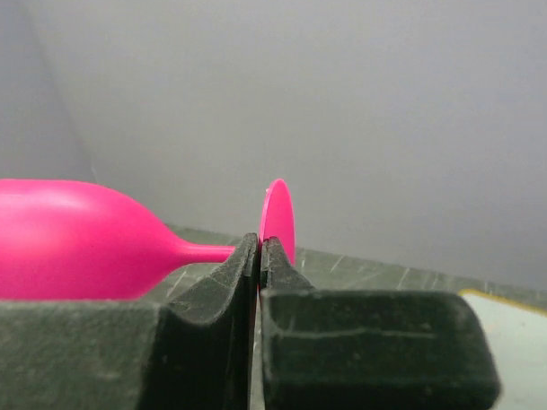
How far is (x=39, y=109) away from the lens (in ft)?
2.512

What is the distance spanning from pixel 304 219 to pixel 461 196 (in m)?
0.327

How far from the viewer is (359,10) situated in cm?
52.8

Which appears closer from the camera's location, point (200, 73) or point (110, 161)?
point (200, 73)

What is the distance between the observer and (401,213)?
2.385 ft

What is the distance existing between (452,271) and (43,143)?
954 mm

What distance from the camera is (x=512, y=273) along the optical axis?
0.729 meters

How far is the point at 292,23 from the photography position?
1.872 ft

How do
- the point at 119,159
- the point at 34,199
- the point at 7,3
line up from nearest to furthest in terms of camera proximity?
the point at 34,199 < the point at 7,3 < the point at 119,159

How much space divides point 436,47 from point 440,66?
3.0 centimetres

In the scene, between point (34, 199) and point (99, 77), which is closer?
point (34, 199)

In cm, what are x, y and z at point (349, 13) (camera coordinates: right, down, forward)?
(11.8, -29.5, 53.6)

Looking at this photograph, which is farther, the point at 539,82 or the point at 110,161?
the point at 110,161

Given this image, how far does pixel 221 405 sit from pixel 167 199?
2.962 ft

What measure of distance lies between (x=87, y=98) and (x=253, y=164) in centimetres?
41.2

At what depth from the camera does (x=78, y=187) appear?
189 millimetres

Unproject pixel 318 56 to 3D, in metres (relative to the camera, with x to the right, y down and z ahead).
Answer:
(0.076, -0.251, 0.589)

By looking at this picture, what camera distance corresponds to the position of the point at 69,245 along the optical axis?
0.543ft

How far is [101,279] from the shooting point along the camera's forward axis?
17.0 centimetres

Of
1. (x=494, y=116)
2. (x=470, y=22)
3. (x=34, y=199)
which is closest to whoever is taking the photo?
(x=34, y=199)

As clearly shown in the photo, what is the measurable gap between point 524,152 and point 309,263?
1.558 ft

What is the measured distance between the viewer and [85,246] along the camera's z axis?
0.550 ft

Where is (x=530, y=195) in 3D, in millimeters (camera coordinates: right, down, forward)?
(455, -17, 615)
